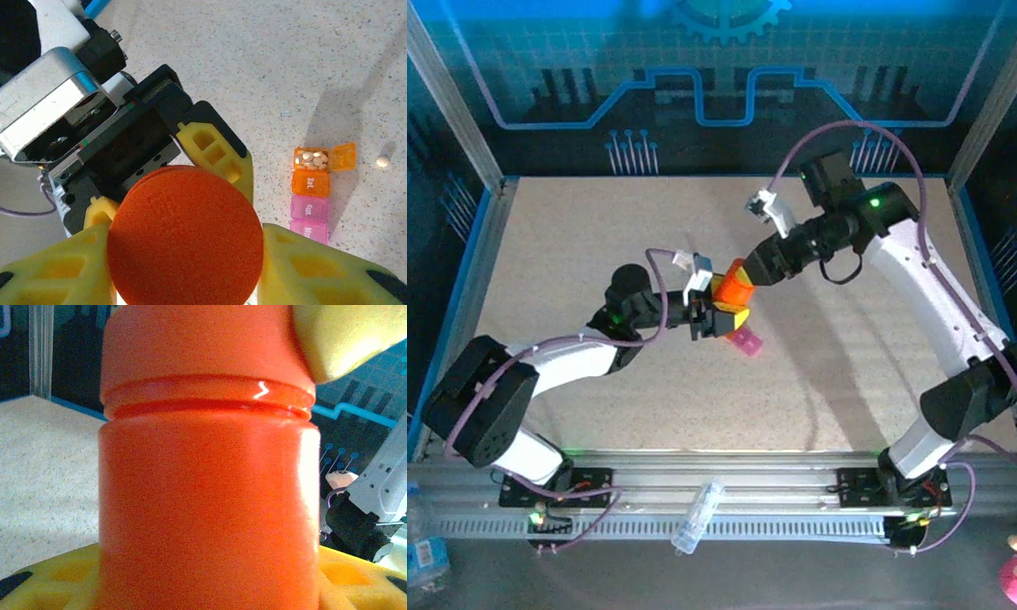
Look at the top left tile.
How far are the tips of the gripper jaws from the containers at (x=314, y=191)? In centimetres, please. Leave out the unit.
26.5
